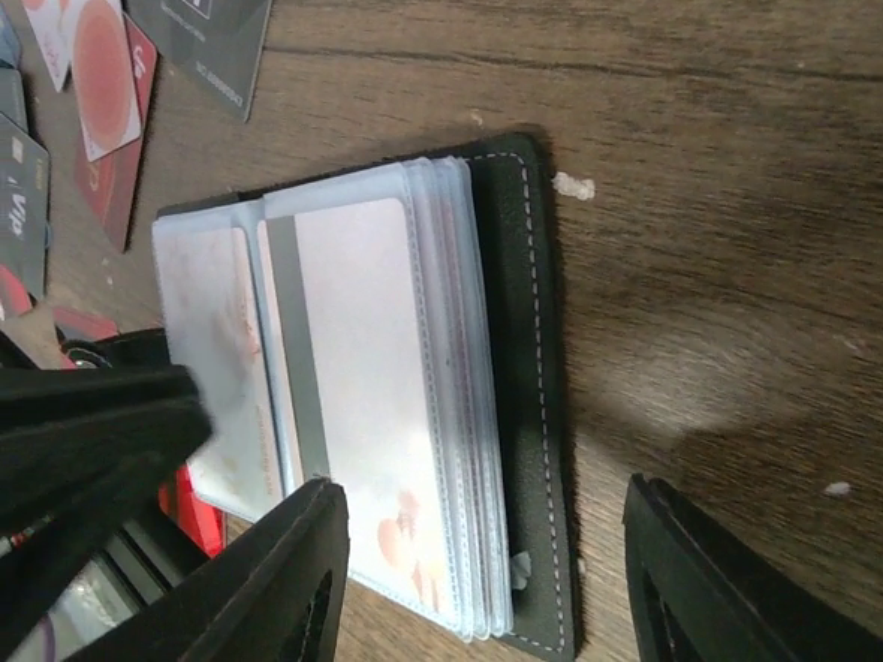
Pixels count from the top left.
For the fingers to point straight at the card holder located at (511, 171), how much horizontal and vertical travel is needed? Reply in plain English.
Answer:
Move the gripper 0.2 in to the right and 1.9 in up.
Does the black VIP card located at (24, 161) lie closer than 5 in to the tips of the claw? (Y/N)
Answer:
N.
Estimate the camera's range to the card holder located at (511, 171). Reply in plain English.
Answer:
Close to 4.2 in.
